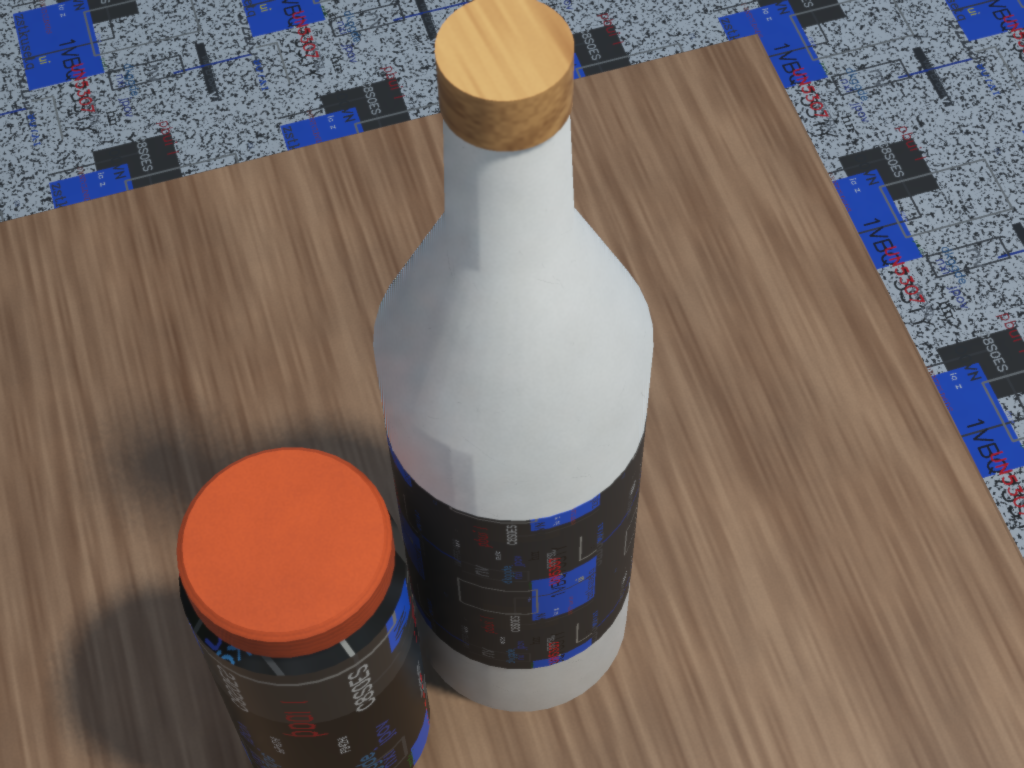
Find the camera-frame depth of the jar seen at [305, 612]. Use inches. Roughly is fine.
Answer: 19
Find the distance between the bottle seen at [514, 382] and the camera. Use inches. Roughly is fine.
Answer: 17
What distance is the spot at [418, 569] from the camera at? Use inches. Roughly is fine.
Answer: 22
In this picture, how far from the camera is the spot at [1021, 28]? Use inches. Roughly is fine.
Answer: 70
